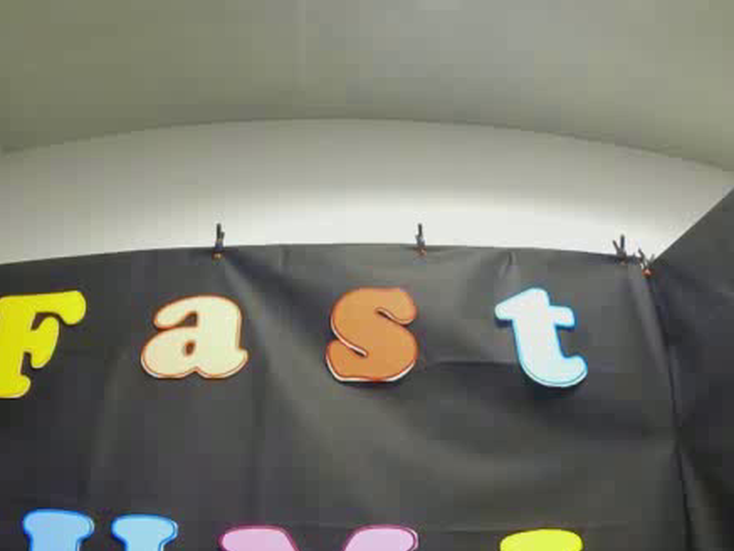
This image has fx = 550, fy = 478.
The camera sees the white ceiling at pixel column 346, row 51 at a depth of 217.7 centimetres.
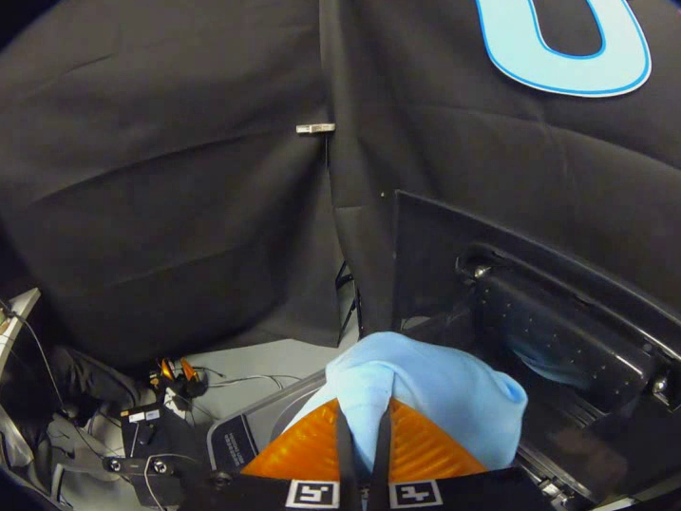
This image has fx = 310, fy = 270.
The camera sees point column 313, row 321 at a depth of 110.4 centimetres.
